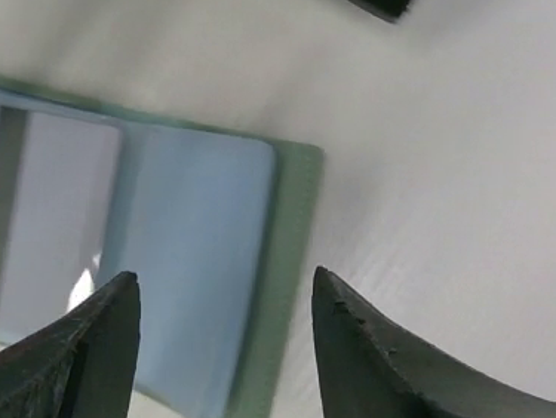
depth at pixel (x=137, y=27): 226 mm
depth at pixel (x=414, y=123): 234 mm
depth at pixel (x=212, y=350): 211 mm
depth at pixel (x=525, y=12): 235 mm
depth at pixel (x=157, y=101): 228 mm
depth at pixel (x=306, y=224): 233 mm
direct distance pixel (x=137, y=27)–pixel (x=157, y=101): 30 mm
